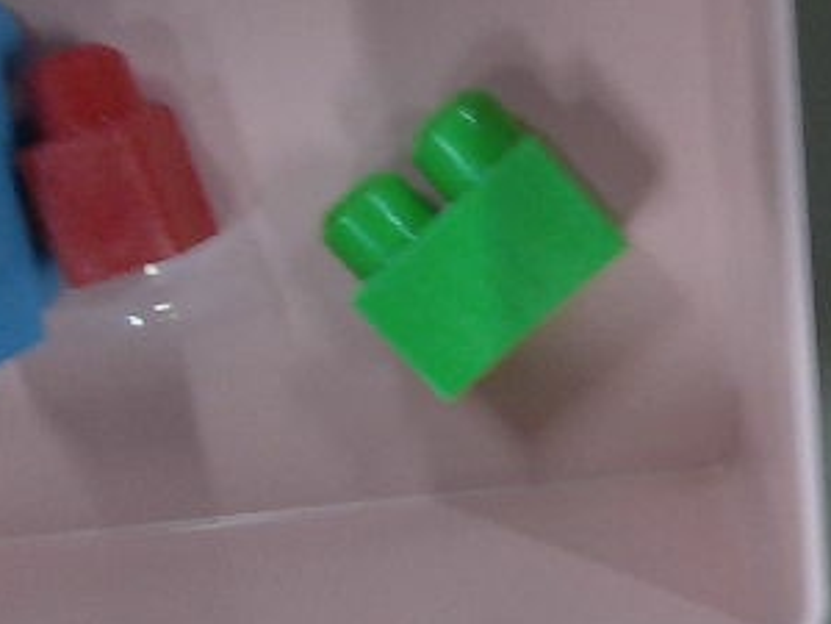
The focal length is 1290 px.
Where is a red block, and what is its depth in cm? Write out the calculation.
Pixel: (112, 184)
Endpoints: (63, 54), (144, 263)
Apparent size = √((144 − 63)² + (263 − 54)²) = 224 px
Physical size ≈ 5.6 cm
Depth = focal length × physical size / apparent size = 1290 × 5.6 / 224 = 32.2 cm
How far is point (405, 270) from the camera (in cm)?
32.5
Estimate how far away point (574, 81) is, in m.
0.347
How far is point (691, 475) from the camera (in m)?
0.367
